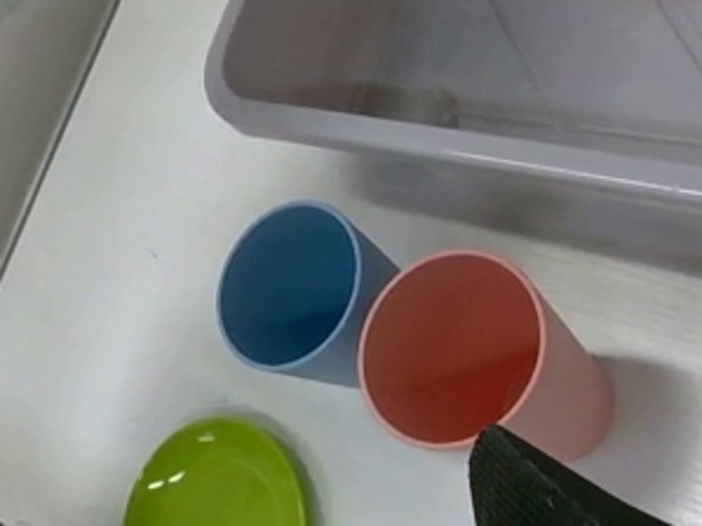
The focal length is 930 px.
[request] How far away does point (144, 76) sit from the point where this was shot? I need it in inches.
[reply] It's 30.6in away.
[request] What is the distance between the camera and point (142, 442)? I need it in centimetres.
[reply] Its depth is about 64.4cm.
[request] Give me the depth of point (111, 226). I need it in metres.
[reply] Roughly 0.739m from the viewpoint.
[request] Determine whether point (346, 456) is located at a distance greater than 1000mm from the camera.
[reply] No.
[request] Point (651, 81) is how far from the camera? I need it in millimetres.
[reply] 521mm or so.
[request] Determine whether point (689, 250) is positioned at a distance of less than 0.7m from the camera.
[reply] Yes.
